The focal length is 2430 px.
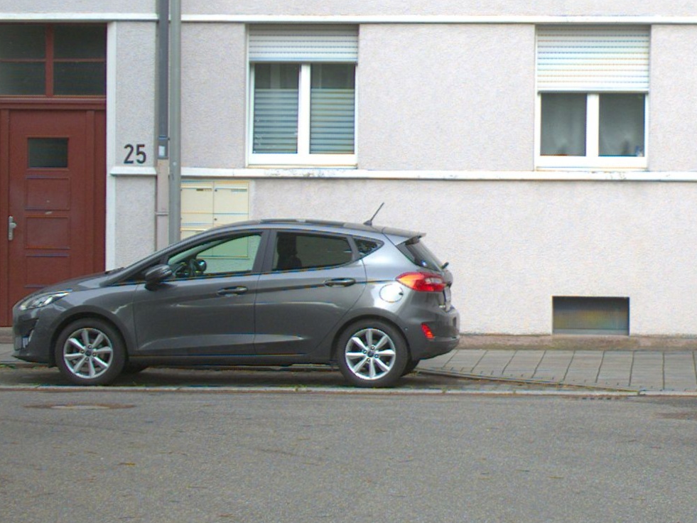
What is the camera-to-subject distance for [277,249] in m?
21.4

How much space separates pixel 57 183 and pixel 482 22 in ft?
15.8

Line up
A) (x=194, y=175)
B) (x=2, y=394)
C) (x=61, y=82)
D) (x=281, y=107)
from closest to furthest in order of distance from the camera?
(x=2, y=394)
(x=194, y=175)
(x=281, y=107)
(x=61, y=82)

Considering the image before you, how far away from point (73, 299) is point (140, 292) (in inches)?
26.0

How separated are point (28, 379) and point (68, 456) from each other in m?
7.44

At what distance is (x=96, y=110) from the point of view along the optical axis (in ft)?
84.7

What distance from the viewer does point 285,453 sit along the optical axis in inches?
589

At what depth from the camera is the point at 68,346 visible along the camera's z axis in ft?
70.6

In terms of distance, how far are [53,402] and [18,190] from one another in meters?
7.10

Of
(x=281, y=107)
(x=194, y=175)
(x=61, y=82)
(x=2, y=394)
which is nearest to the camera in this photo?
(x=2, y=394)

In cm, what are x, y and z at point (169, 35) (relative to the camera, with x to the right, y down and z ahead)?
(-187, -235, 2548)

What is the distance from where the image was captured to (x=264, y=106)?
83.6 ft

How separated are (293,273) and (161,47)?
500 cm

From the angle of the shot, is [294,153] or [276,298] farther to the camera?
[294,153]

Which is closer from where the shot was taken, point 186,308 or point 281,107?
point 186,308

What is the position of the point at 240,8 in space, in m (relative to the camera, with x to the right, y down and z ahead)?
(-1.13, -2.62, 25.43)

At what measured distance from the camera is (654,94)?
2517 cm

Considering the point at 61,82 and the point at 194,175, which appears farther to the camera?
the point at 61,82

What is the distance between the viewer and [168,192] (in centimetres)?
2553

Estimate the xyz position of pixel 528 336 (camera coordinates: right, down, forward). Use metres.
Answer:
(1.85, 0.77, 25.09)

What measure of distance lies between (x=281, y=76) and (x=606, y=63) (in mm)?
3497

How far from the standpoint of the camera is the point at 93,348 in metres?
22.1

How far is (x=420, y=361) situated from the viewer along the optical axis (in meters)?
21.2
